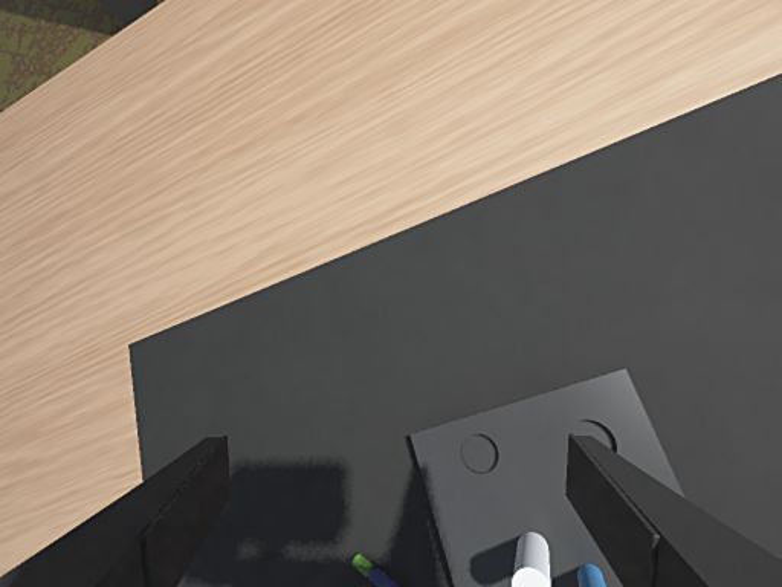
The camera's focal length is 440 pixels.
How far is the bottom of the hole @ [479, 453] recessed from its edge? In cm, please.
Around 0.5 cm.

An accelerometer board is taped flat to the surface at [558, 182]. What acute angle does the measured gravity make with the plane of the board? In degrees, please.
Around 90°.

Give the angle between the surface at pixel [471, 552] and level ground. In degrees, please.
Around 0°.

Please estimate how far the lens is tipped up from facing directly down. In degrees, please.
Around 22°.

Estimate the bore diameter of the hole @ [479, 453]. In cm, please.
Around 2.1 cm.

